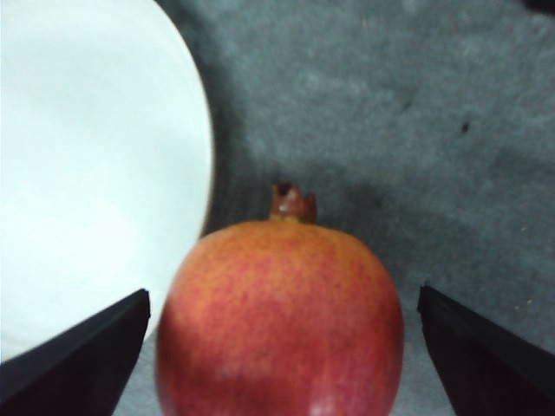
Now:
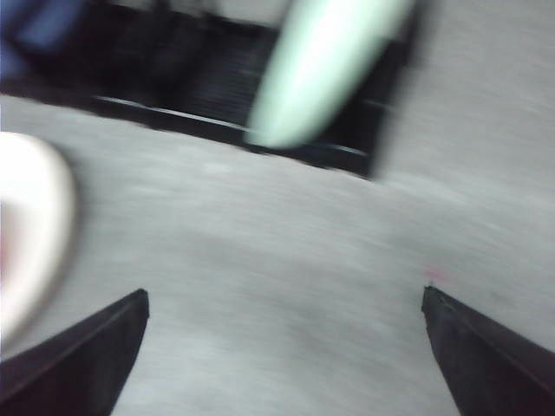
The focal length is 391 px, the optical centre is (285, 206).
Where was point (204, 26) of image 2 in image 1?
out of view
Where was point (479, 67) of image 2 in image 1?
out of view
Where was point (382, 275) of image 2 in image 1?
out of view
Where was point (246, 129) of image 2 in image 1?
out of view
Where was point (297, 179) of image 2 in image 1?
out of view
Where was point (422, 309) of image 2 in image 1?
on the gripper
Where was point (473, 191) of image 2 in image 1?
out of view
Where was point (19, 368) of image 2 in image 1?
on the gripper
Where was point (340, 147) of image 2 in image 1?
out of view
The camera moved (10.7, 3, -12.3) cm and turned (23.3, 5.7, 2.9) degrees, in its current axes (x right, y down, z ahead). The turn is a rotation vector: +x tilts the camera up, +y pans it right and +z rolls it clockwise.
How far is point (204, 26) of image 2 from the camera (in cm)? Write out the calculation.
In image 1: out of view, so can't triangulate
Depth: about 34.0 cm
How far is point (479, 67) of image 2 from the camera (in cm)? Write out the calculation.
In image 1: out of view, so can't triangulate
Depth: about 29.8 cm
